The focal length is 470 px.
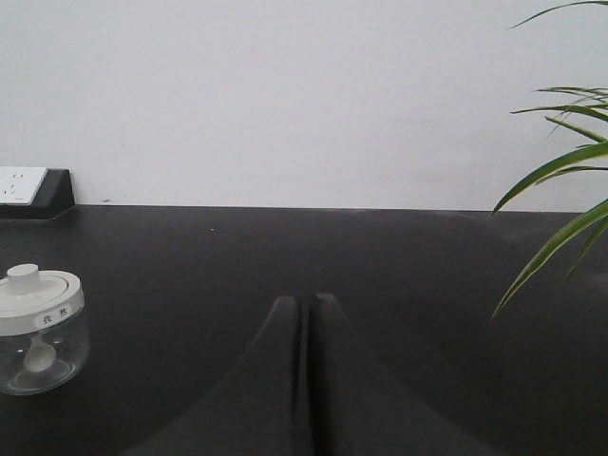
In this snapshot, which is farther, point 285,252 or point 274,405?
point 285,252

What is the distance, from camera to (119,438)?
345mm

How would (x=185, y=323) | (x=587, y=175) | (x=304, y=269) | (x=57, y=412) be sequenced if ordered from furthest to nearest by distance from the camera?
(x=587, y=175), (x=304, y=269), (x=185, y=323), (x=57, y=412)

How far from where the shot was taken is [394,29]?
777mm

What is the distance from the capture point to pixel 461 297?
56.2cm

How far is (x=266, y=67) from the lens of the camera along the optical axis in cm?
79.6

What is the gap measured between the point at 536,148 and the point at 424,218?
9.71 inches

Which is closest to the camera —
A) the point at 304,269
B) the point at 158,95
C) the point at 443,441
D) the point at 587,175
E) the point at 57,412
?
the point at 443,441

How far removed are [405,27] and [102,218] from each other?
0.596 meters

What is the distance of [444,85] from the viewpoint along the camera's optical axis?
810 mm

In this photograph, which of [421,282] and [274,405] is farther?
[421,282]

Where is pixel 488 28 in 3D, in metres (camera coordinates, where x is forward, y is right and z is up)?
(0.781, 0.301, 0.302)

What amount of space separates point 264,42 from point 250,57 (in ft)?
0.112

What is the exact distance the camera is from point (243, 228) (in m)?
0.766

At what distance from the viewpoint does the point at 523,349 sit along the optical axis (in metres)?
0.465

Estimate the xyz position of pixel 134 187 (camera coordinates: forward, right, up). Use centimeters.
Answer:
(87.0, -31.5, 4.6)

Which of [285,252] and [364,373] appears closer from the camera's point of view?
[364,373]

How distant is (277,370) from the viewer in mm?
82

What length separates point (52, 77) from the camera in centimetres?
80.0

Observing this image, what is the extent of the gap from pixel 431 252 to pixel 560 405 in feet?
1.044

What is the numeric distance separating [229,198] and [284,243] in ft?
0.710

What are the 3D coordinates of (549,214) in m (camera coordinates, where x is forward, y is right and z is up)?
(0.881, 0.452, -0.003)

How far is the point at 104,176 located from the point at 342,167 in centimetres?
43.4
